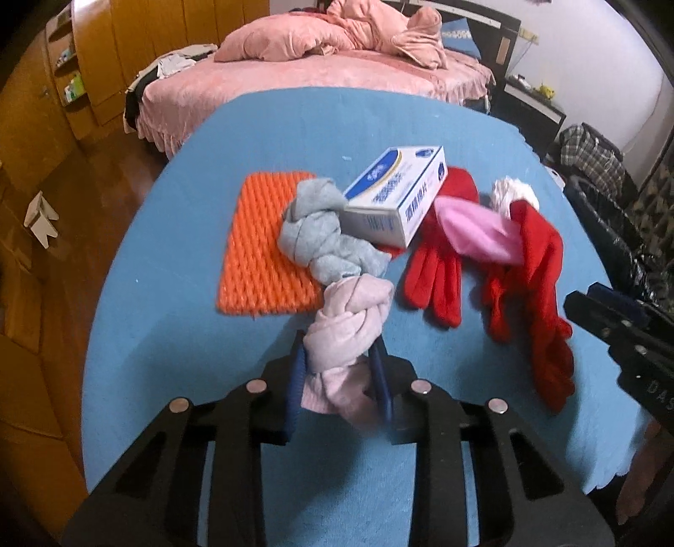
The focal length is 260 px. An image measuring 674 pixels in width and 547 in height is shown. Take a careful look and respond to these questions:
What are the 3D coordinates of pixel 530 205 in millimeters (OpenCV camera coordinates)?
(140, -51, 145)

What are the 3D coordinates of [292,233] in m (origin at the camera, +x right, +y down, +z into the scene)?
(-0.026, -0.024, 0.143)

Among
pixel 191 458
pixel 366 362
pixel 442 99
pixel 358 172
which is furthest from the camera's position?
pixel 442 99

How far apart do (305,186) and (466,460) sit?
0.19m

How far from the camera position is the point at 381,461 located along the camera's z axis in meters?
0.12

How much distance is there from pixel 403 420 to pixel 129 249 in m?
0.26

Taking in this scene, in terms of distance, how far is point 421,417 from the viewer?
0.07 metres

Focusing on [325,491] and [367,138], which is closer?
[325,491]

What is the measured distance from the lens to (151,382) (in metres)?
0.13

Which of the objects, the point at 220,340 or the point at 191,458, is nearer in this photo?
the point at 191,458

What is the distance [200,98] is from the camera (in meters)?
0.57

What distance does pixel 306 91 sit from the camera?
0.39m

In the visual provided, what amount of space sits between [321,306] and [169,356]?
4.40 inches

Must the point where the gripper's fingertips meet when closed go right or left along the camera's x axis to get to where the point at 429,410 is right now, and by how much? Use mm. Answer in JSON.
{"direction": "right", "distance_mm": 26}

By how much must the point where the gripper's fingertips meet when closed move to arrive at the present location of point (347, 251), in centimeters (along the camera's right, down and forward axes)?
(0.6, -5.0, 2.7)

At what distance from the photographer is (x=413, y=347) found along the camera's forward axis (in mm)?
155

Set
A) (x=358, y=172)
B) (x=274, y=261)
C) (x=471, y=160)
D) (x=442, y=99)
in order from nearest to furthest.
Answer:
(x=274, y=261)
(x=358, y=172)
(x=471, y=160)
(x=442, y=99)

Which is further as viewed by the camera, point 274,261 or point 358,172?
point 358,172

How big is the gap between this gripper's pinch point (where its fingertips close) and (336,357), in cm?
3.1

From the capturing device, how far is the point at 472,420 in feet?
0.20

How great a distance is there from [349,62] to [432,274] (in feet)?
3.11

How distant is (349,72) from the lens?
2.010ft

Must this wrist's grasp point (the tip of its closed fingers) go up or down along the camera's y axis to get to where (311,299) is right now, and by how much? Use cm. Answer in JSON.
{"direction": "up", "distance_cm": 2.1}

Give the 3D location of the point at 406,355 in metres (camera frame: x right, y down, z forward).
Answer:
(0.042, 0.049, 0.152)

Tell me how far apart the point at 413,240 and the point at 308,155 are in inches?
5.91

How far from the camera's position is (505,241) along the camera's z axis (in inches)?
6.09

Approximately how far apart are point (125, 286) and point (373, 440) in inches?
8.85
